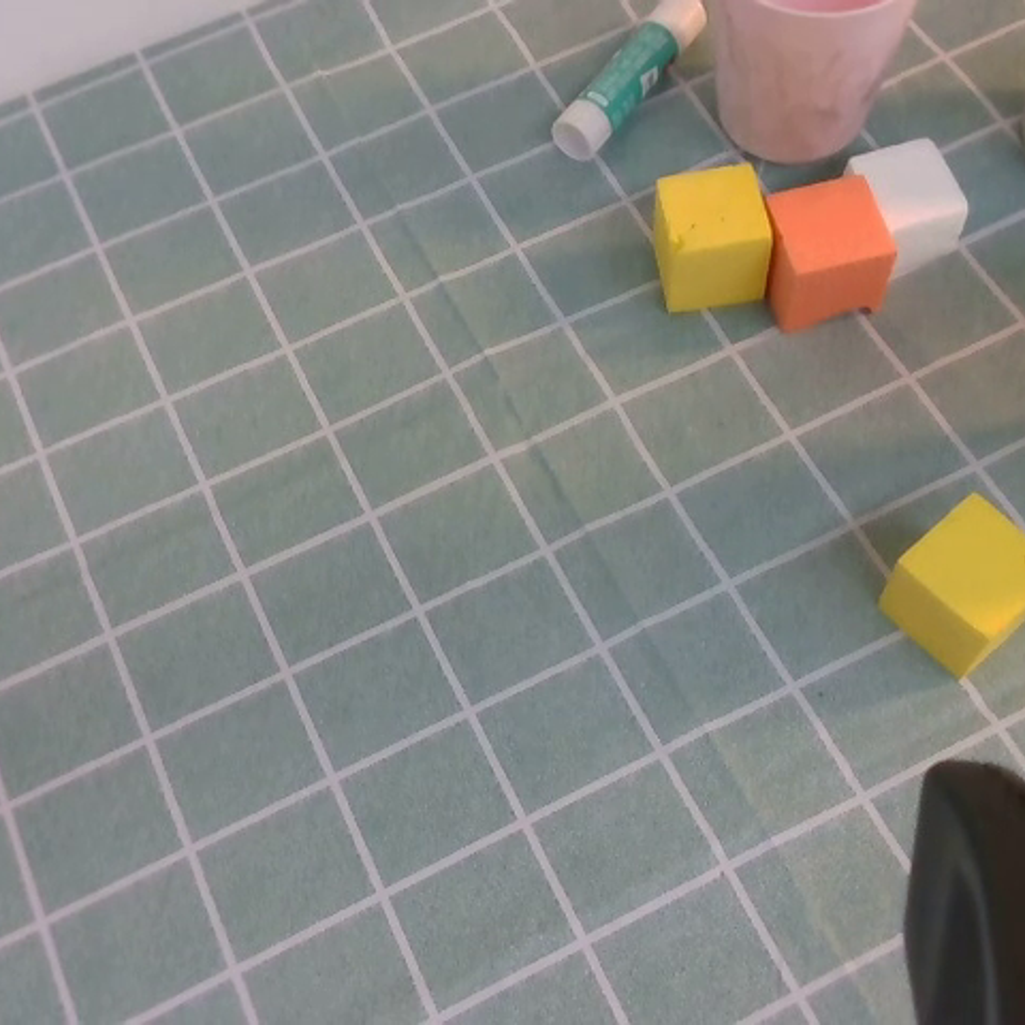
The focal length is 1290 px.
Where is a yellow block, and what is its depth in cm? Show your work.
Location: (968, 586)
Opposite edges: (913, 640), (1020, 532)
Size in pixels = sqrt((1020 - 913)^2 + (640 - 532)^2) = 152 px
Actual size ≈ 4.6 cm
Distance from the camera = focal length * actual size / size in pixels = 1290 * 4.6 / 152 = 39.0 cm
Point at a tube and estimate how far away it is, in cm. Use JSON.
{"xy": [620, 86], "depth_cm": 49.8}
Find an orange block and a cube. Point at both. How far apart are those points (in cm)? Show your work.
Orange block: at (833, 261), depth ≈ 43.3 cm
Cube: at (919, 197), depth ≈ 45.2 cm
Offset in the image plane ≈ 4.3 cm
Depth offset = 45.2 - 43.3 = 1.9 cm
Distance = sqrt(offset in the image plane^2 + depth offset^2) = sqrt(4.3^2 + 1.9^2) = 4.7 cm
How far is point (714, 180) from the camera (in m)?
0.451
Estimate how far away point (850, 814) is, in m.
0.388
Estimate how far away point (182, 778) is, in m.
0.405
